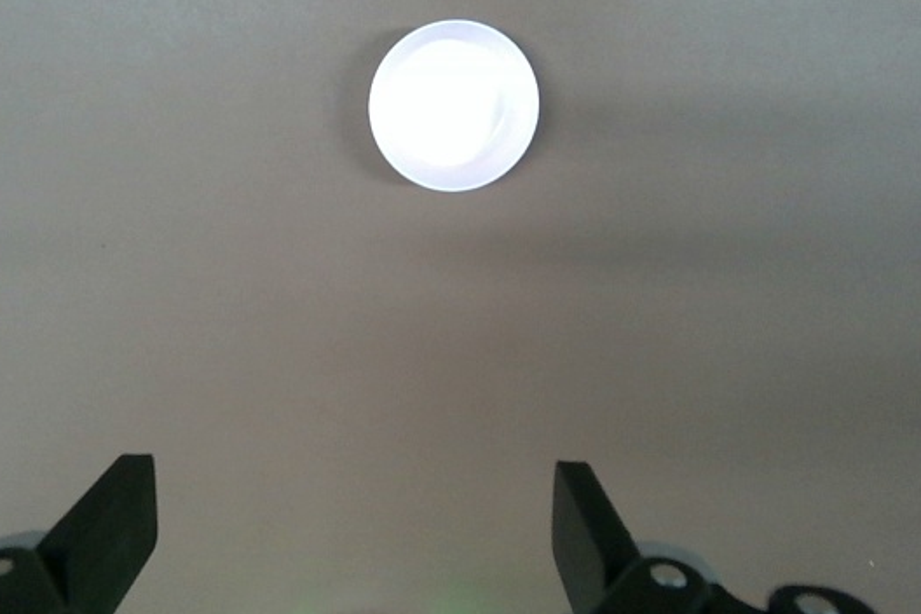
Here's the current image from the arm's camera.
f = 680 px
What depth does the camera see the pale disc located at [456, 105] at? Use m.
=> Approx. 0.513 m
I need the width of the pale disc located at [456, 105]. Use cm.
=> Approx. 12.8 cm
